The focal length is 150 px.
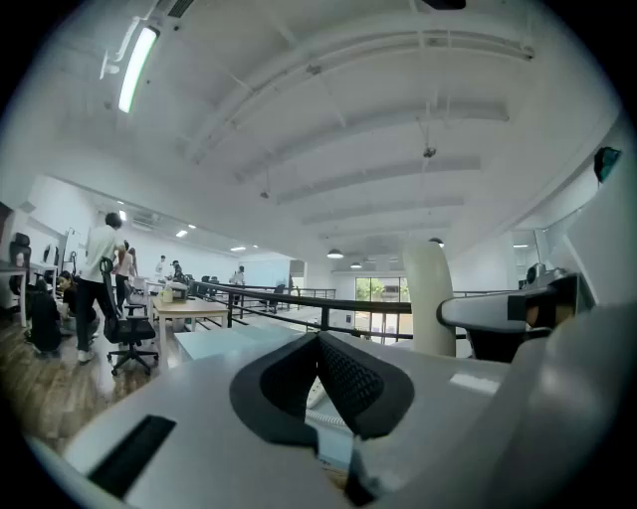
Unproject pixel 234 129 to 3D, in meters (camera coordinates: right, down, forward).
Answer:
(-1.462, -2.194, 1.961)

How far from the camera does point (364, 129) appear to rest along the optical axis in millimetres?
2160

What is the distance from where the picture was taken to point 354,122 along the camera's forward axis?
208.1 centimetres

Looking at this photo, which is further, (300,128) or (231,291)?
(300,128)

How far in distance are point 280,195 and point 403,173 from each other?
3601 mm

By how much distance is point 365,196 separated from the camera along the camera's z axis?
4198mm

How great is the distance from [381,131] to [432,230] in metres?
4.258

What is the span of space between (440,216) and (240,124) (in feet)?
19.594

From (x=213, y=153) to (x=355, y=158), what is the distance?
313.1 centimetres

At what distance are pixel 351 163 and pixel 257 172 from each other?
2.274m

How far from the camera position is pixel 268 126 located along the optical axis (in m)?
2.154

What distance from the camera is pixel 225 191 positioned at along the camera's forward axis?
10.992 ft

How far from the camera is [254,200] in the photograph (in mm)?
4115

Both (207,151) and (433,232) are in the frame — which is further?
(433,232)

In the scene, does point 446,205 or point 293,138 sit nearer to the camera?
point 293,138

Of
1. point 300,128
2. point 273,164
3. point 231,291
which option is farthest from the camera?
point 273,164

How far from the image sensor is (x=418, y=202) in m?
3.954

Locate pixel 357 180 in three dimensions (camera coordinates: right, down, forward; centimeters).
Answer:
(100.7, -193.0, 356.5)

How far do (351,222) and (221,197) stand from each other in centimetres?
428.9

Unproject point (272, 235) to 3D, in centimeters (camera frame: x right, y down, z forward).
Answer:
(-155.4, -68.3, 490.3)

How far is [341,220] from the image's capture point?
5392 mm

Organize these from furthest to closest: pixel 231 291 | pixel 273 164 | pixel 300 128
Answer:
1. pixel 273 164
2. pixel 300 128
3. pixel 231 291

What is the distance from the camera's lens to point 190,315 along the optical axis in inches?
49.09
